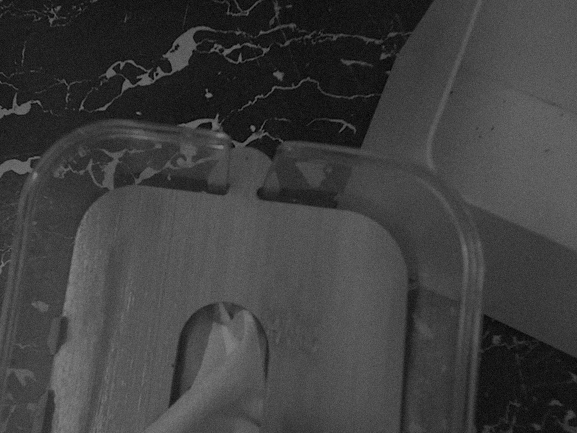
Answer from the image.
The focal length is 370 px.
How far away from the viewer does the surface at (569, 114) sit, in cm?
From the viewpoint of this photo, the surface at (569, 114) is 26.2 cm away.
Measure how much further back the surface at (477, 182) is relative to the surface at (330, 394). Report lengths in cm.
Depth-wise, the surface at (477, 182) exceeds the surface at (330, 394) by 12.4 cm.
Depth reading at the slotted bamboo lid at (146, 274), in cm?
The z-distance from the camera to the slotted bamboo lid at (146, 274) is 11.3 cm.
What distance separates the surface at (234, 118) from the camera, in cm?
In camera coordinates, the surface at (234, 118) has a depth of 21.8 cm.
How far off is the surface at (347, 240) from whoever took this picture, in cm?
The camera sees the surface at (347, 240) at a depth of 12.7 cm.
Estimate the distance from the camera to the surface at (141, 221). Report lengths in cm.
The depth of the surface at (141, 221) is 11.7 cm.
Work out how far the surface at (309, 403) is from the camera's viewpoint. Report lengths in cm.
Relative to the camera, the surface at (309, 403) sits at a depth of 11.3 cm.
